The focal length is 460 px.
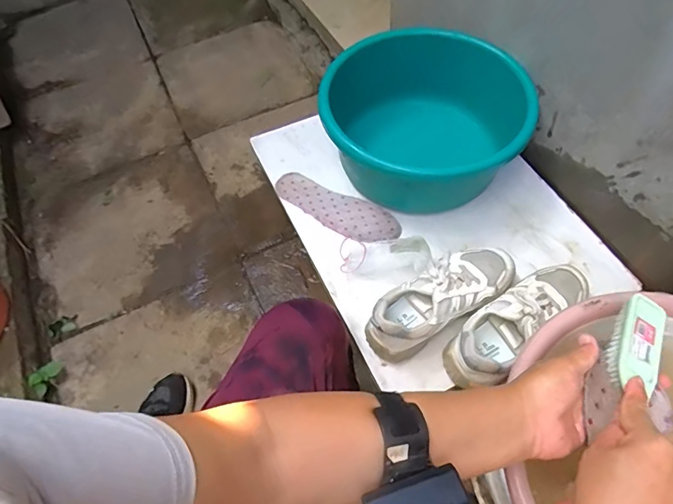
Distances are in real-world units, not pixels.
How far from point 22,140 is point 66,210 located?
0.295 m

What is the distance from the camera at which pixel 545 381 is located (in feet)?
1.249

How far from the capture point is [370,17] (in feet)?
5.181

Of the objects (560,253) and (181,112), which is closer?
(560,253)

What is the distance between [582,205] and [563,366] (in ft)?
1.609

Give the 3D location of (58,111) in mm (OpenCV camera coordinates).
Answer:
(-958, -484, 1598)

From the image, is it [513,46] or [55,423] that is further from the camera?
[513,46]

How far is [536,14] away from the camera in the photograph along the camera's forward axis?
28.72 inches

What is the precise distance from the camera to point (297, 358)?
0.561 meters

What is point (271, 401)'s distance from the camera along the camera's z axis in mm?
345

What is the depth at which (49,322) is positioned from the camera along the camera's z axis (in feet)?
3.756

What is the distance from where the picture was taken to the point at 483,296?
2.156 feet

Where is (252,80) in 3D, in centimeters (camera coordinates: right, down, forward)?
(-29.1, -59.3, 158.6)

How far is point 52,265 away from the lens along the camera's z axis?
122.9cm

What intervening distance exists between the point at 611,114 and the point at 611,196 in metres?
0.132

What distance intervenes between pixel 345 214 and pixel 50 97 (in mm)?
1352

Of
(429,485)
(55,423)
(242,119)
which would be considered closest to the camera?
(55,423)

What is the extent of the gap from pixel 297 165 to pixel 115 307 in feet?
2.090

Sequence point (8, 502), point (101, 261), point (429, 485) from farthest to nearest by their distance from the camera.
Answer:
point (101, 261) > point (429, 485) > point (8, 502)

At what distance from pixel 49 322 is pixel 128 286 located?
19.9 centimetres

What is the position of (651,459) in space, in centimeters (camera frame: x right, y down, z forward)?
(21.5, 14.2, 30.7)

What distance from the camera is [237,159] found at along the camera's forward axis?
1394 millimetres
